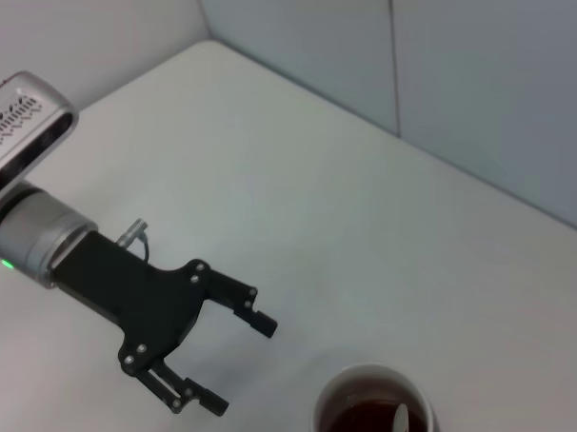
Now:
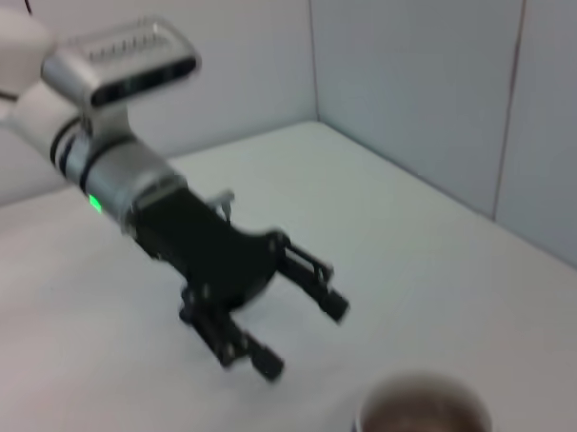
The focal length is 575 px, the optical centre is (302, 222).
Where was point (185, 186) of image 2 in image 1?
[95, 228]
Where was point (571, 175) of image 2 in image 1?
[463, 96]
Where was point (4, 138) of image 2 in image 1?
out of view
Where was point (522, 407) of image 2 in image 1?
[444, 332]
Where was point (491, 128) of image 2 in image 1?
[383, 52]
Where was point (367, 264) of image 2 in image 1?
[291, 210]
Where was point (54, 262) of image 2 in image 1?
out of view
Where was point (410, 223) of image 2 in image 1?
[325, 152]
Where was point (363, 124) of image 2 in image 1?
[258, 43]
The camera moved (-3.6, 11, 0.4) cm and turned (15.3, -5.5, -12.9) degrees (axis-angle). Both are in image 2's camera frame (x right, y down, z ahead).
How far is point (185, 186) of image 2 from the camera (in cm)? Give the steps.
Same point in image 1: (95, 228)
Lens distortion: small
Without the rotation = (95, 228) rotated by (-15.3, 5.5, 12.9) degrees = (137, 341)
Parallax in y = 341 - 186 = 155 px
Pixels from centre = 341 - 222 = 119 px
Depth = (focal length × move down - pixels from centre × move ahead) / parallax = (575 × 11 - 119 × 0.4) / 155 = (6325 - 47.6) / 155 = 6277.4 / 155 = 40.5 cm
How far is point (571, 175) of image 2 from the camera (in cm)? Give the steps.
Same point in image 1: (463, 96)
Lens distortion: small
Without the rotation = (463, 96) rotated by (-15.3, 5.5, 12.9) degrees = (529, 295)
Parallax in y = 295 - 175 = 120 px
Pixels from centre = 295 - 222 = 73 px
Depth = (focal length × move down - pixels from centre × move ahead) / parallax = (575 × 11 - 73 × 0.4) / 120 = (6325 - 29.2) / 120 = 6295.8 / 120 = 52.5 cm
